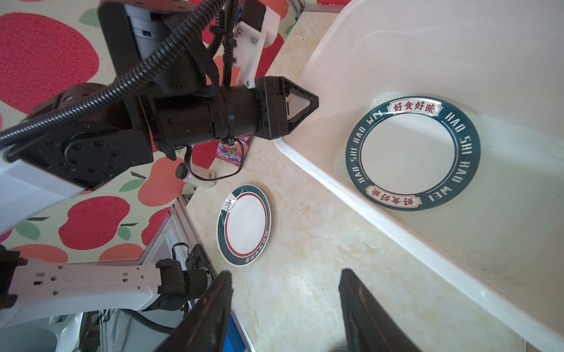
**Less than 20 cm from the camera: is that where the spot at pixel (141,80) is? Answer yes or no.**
Yes

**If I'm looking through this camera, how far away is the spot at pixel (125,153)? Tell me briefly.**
Somewhere near 16.8 cm.

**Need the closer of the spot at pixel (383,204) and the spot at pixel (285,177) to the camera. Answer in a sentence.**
The spot at pixel (383,204) is closer to the camera.

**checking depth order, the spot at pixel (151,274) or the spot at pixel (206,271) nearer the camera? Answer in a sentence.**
The spot at pixel (151,274) is nearer.

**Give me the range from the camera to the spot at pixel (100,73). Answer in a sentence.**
The spot at pixel (100,73) sits about 43.9 cm away.

